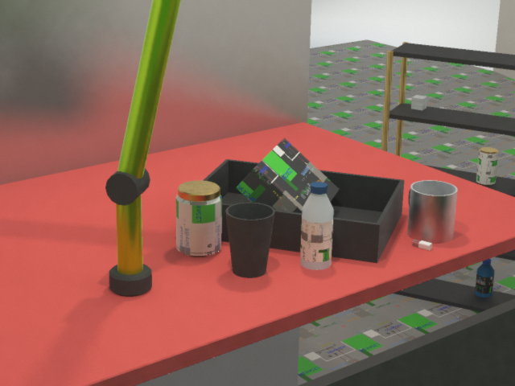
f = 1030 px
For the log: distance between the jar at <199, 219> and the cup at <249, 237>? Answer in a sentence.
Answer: The estimated distance from the cup at <249, 237> to the jar at <199, 219> is 13 cm.
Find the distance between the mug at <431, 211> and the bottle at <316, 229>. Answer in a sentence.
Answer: The segment joining the mug at <431, 211> and the bottle at <316, 229> has a length of 26 cm.
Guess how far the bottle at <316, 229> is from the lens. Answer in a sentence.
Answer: In this image, the depth of the bottle at <316, 229> is roughly 181 cm.
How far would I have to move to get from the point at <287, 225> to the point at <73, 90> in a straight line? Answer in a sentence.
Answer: Between the point at <287, 225> and the point at <73, 90>, the distance is 66 cm.
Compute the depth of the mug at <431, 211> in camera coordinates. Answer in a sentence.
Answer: The camera is separated from the mug at <431, 211> by 194 cm.
